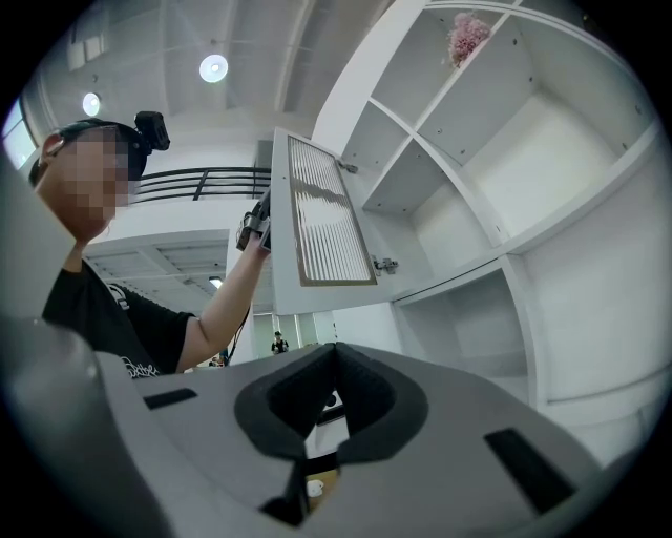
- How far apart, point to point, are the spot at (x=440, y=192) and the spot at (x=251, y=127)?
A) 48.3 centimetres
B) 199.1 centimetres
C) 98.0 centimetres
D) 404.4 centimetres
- D)
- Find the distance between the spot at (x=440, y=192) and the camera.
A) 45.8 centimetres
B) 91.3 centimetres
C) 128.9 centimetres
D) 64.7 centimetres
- A)
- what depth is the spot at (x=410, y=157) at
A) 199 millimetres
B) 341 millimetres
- B)
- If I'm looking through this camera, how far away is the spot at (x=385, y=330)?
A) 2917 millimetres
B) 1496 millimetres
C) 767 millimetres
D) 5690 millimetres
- C)
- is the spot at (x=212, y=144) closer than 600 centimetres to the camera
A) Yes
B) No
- A)
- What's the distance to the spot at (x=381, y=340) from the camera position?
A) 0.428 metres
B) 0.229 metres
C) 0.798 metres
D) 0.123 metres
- C)
